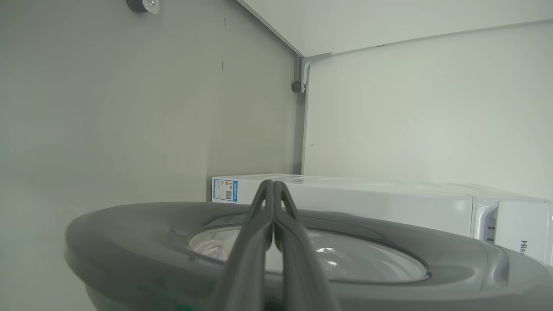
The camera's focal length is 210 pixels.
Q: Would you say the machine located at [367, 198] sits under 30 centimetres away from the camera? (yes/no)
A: no
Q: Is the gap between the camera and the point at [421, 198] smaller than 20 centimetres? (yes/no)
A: no
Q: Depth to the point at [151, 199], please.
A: The depth at the point at [151, 199] is 52.7 centimetres.
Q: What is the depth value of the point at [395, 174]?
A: From the lens, the point at [395, 174] is about 88.2 centimetres away.
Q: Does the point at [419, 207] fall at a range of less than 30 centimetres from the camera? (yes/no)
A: no
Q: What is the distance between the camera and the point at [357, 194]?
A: The camera is separated from the point at [357, 194] by 44.1 centimetres.
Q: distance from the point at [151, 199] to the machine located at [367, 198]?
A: The actual distance between the point at [151, 199] and the machine located at [367, 198] is close to 51.5 centimetres.
